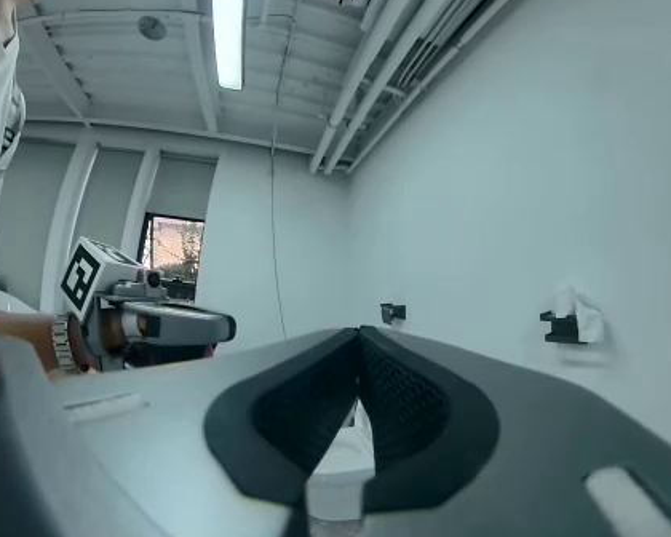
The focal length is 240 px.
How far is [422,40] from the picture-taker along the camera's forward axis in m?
1.060

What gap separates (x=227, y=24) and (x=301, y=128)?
1.557 metres

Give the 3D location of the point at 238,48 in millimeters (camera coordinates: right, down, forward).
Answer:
(-667, -1340, 1097)

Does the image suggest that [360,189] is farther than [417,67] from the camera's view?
Yes

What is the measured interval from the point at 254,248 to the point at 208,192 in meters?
0.899

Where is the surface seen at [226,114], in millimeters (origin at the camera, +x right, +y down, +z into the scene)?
(-1243, -1607, 2189)

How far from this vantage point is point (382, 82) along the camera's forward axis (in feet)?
4.194

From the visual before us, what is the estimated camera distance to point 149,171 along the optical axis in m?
2.330

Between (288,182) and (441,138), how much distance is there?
1.922 metres

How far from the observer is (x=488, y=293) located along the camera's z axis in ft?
3.173

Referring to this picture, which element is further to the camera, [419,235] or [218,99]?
[218,99]

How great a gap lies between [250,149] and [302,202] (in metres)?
0.912

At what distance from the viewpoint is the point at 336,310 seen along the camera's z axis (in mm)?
2724

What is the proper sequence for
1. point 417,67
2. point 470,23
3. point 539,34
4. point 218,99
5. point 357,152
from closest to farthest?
point 539,34, point 470,23, point 417,67, point 218,99, point 357,152

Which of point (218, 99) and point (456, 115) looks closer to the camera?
point (456, 115)

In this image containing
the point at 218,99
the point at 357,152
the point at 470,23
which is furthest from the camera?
the point at 357,152

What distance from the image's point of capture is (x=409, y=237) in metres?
1.595

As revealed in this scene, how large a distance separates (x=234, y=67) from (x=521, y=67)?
1755 mm

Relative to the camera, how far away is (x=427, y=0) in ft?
2.172

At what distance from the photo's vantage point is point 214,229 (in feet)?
8.017

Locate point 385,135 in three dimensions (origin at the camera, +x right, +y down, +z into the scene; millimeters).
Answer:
(451, -1215, 1950)

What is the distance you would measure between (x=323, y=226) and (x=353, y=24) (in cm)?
202.4

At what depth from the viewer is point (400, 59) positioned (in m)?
1.067
